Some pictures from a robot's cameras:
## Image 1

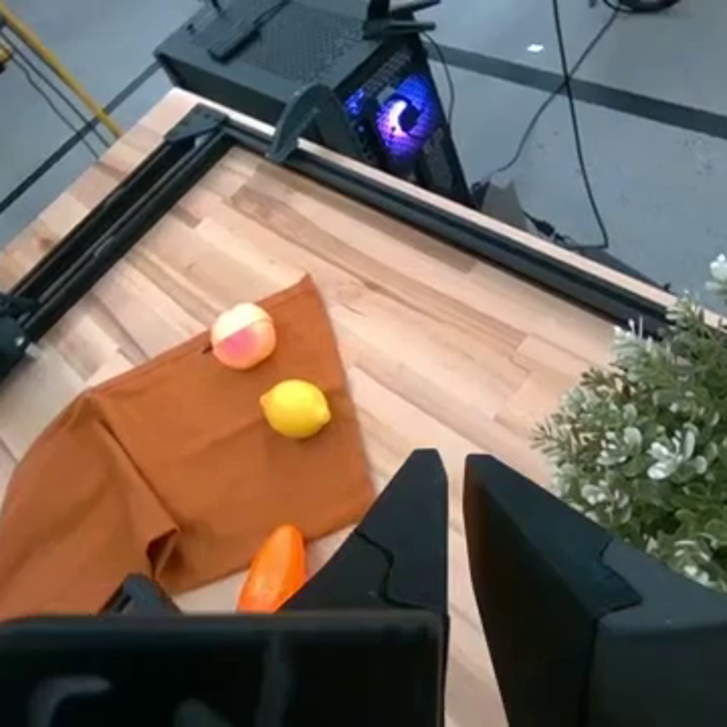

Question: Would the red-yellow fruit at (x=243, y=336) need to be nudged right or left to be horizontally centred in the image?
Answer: right

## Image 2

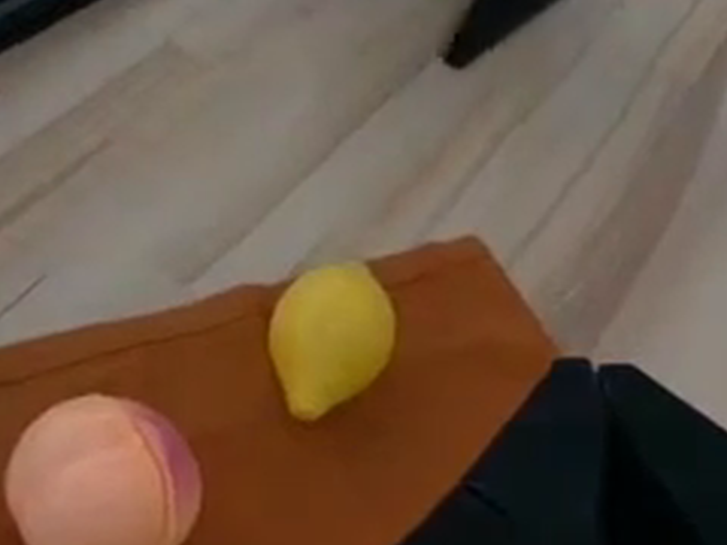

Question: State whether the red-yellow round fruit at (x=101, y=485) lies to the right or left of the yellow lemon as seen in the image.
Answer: left

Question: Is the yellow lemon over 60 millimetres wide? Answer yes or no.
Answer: No.

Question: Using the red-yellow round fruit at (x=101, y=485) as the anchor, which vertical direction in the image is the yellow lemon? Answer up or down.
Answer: up

